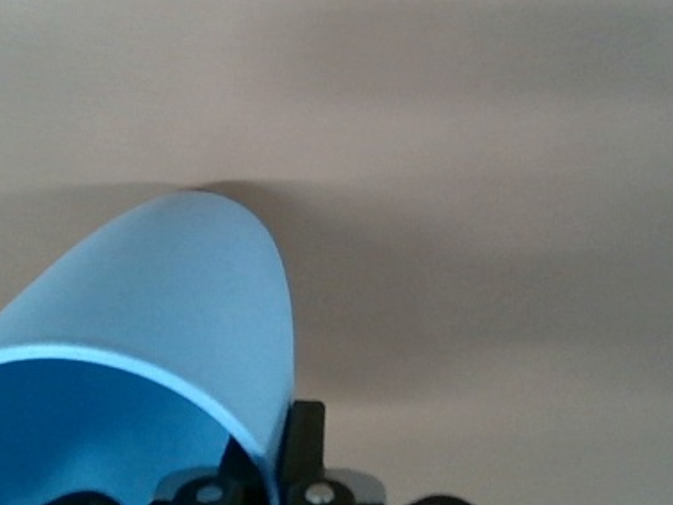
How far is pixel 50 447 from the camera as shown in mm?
169

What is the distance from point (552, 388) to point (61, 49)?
21.3 cm

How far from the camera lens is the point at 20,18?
0.208 metres

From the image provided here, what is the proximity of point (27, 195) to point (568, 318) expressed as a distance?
0.196 metres

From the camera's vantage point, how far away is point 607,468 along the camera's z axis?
286 millimetres

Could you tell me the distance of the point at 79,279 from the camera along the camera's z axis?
136 mm

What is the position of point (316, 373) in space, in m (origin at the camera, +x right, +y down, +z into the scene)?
(-0.007, 0.045, 0.264)

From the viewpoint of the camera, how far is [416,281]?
24.8 centimetres

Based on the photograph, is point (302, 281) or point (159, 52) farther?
point (302, 281)

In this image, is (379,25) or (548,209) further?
(548,209)

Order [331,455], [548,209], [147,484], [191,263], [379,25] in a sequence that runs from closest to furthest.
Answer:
[191,263]
[147,484]
[379,25]
[548,209]
[331,455]

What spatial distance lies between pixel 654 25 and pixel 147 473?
20.0 centimetres

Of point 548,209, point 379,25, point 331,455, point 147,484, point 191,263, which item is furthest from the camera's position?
point 331,455

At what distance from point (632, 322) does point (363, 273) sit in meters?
0.102

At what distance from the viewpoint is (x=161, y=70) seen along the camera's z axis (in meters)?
0.215

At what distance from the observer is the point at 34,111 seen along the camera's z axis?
0.220 meters

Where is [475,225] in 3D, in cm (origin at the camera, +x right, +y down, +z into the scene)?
(4.8, -1.0, 24.0)

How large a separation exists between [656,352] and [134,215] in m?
0.196

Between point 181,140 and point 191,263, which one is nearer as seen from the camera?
point 191,263

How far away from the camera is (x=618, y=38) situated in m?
0.214

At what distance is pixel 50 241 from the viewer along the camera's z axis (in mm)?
239

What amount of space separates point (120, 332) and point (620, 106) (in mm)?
178

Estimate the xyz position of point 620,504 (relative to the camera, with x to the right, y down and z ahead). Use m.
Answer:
(0.117, 0.103, 0.293)
